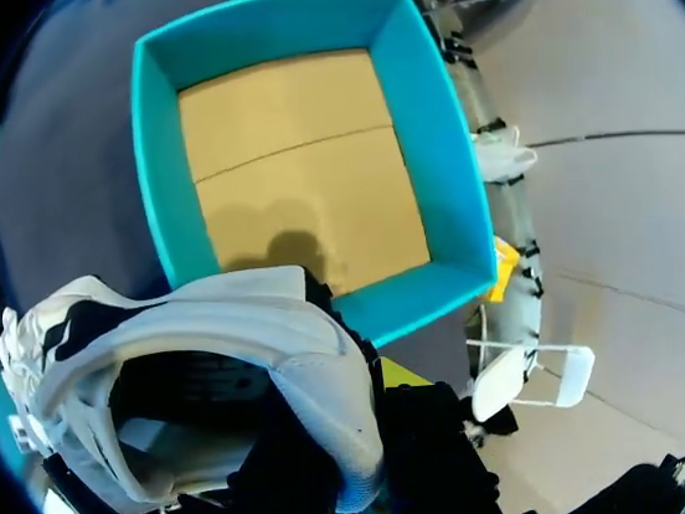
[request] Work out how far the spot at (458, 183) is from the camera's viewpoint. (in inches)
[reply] The camera is 10.2 inches from the spot at (458, 183).
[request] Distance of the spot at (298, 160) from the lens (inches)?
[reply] That's 12.5 inches.
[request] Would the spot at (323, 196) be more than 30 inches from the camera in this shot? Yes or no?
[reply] No.
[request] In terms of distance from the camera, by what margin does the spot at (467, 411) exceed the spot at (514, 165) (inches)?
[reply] Around 8.0 inches deeper.
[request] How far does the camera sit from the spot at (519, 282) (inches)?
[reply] Looks like 59.7 inches.
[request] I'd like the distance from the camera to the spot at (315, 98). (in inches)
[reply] Depth: 12.1 inches.
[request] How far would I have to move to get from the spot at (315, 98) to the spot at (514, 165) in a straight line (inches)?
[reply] About 46.3 inches apart.
